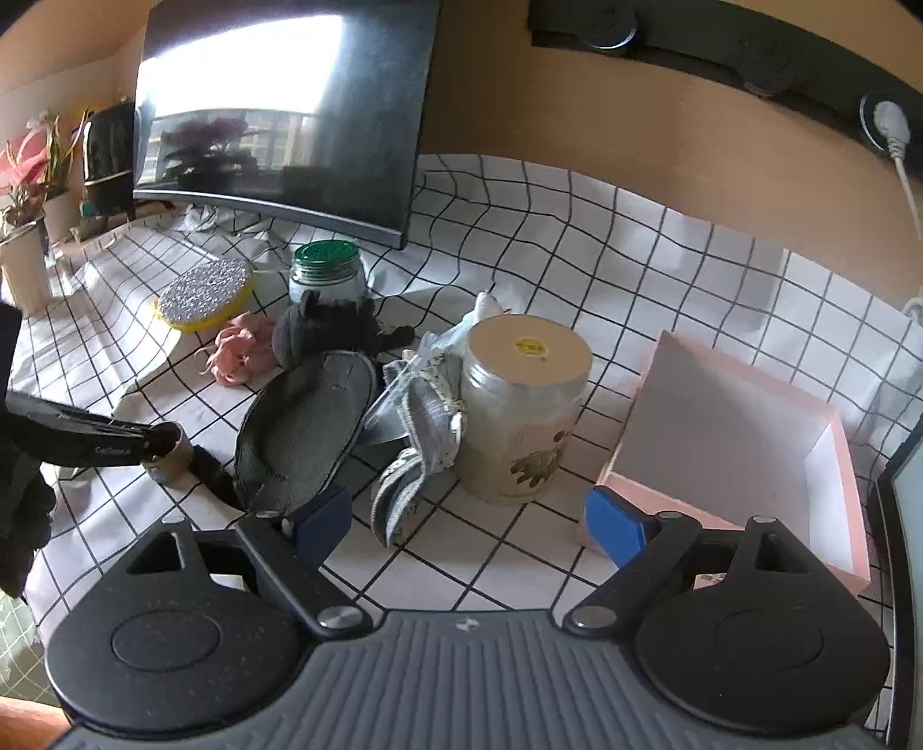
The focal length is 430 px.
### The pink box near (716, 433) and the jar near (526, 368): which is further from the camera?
The pink box

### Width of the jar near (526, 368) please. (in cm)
6.5 cm

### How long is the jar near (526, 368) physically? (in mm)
120 mm

